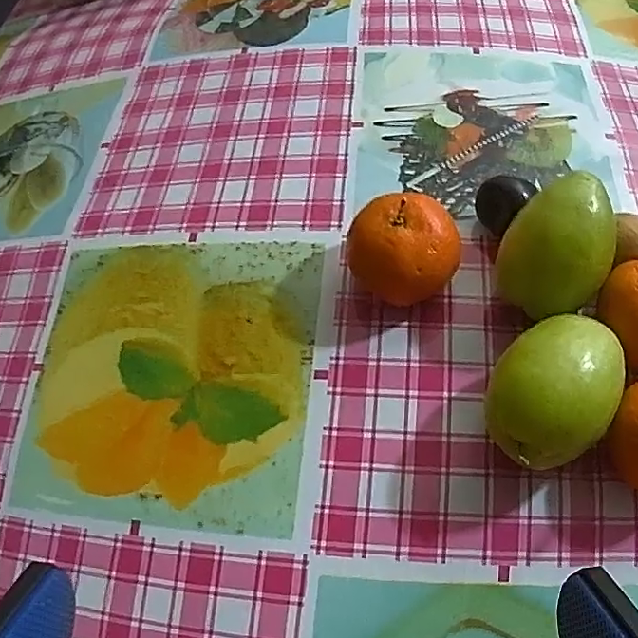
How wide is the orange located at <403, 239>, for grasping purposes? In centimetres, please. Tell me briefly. In reality, the orange located at <403, 239> is 4 centimetres wide.
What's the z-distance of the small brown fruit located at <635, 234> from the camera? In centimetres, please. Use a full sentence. Seen from the camera, the small brown fruit located at <635, 234> lies at a depth of 18 centimetres.
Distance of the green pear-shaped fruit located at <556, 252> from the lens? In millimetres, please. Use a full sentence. In this image, the depth of the green pear-shaped fruit located at <556, 252> is roughly 173 millimetres.
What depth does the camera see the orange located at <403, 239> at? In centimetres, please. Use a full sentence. The z-distance from the camera to the orange located at <403, 239> is 18 centimetres.
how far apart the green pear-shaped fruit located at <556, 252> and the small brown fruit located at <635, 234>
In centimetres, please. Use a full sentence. The distance separating the green pear-shaped fruit located at <556, 252> and the small brown fruit located at <635, 234> is roughly 4 centimetres.
